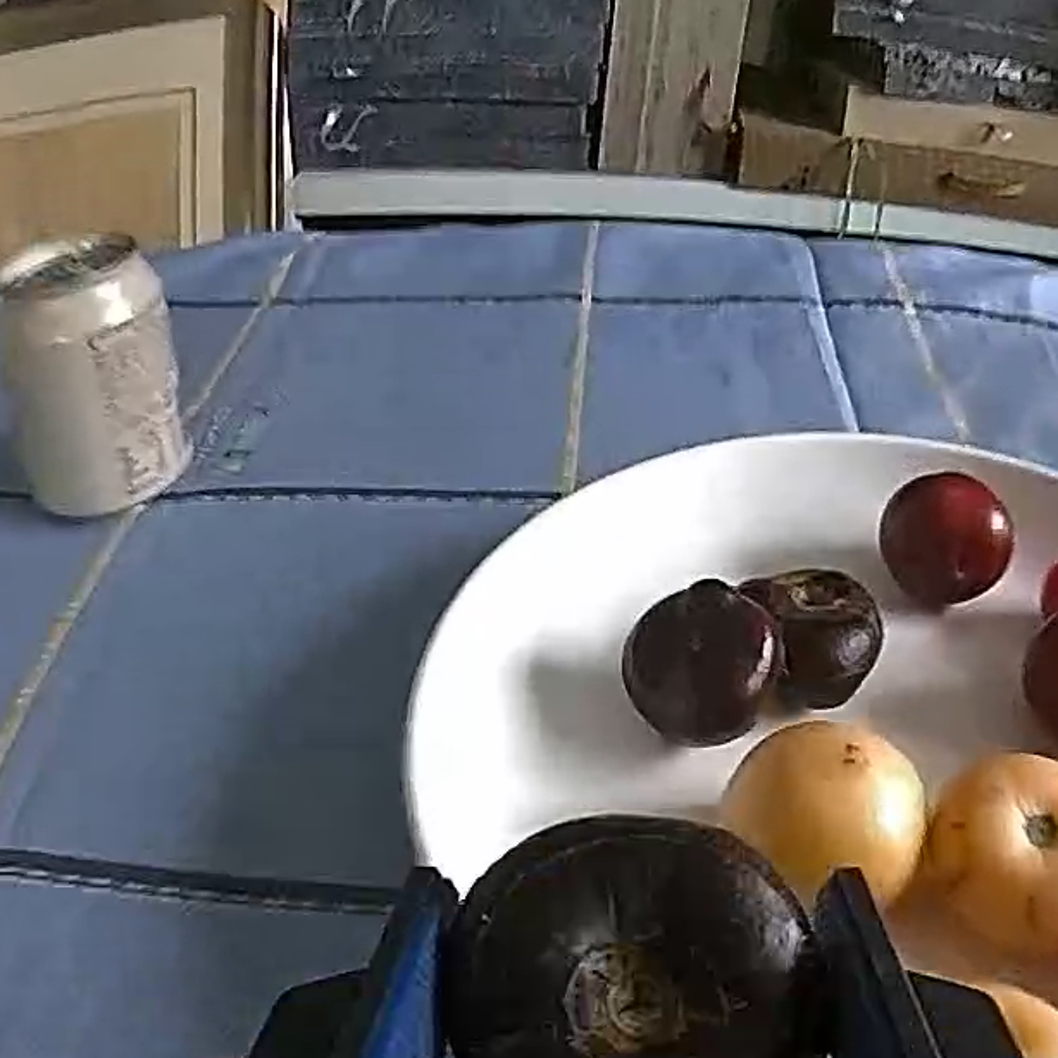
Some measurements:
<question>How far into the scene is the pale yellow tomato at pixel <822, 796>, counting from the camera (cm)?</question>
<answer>21.4 centimetres</answer>
